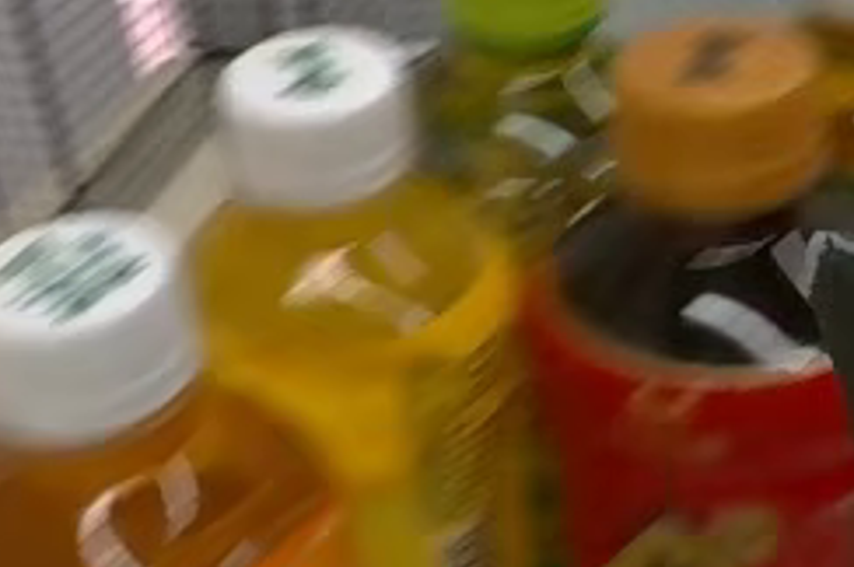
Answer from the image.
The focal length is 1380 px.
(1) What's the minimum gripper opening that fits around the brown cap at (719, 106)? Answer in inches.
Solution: 1.2 inches
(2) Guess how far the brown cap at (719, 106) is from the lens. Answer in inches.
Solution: 7.7 inches
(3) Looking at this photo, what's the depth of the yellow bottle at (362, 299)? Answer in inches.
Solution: 8.6 inches
